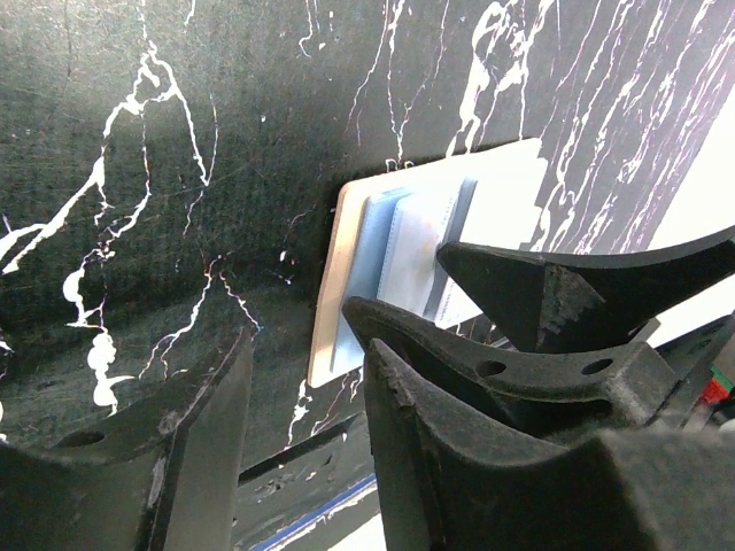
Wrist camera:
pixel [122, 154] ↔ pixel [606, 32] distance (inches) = 11
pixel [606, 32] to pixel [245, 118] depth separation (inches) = 6
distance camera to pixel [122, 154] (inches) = 5
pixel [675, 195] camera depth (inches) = 26
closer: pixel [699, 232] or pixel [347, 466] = pixel [347, 466]
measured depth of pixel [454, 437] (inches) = 3
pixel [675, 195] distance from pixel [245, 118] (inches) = 26
